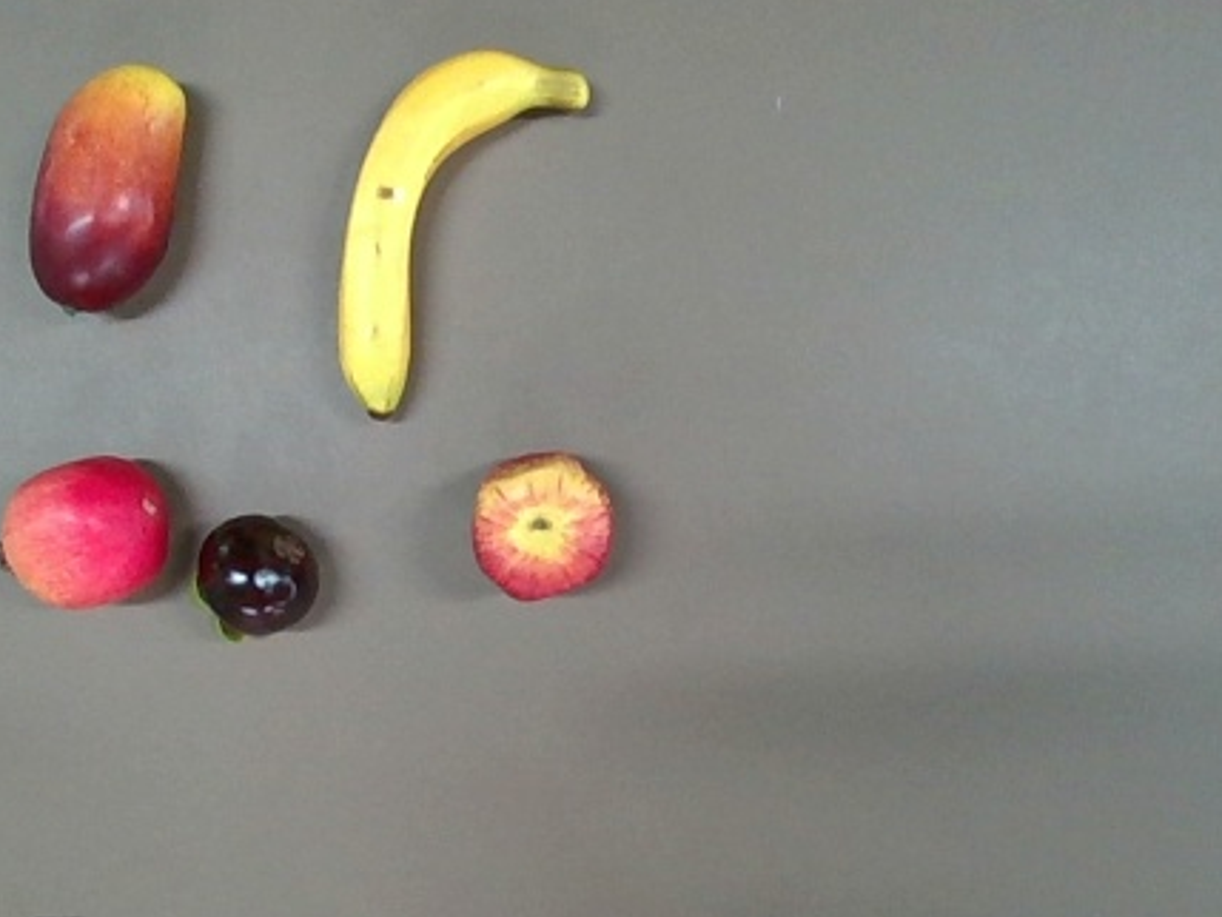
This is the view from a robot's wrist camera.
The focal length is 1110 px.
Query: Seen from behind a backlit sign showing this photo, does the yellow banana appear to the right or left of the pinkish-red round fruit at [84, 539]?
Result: left
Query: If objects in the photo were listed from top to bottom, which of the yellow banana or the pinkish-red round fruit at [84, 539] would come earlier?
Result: the yellow banana
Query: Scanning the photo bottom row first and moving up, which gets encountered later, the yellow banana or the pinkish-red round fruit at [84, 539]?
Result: the yellow banana
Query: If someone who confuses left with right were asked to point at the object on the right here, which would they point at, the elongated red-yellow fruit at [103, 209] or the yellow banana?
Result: the elongated red-yellow fruit
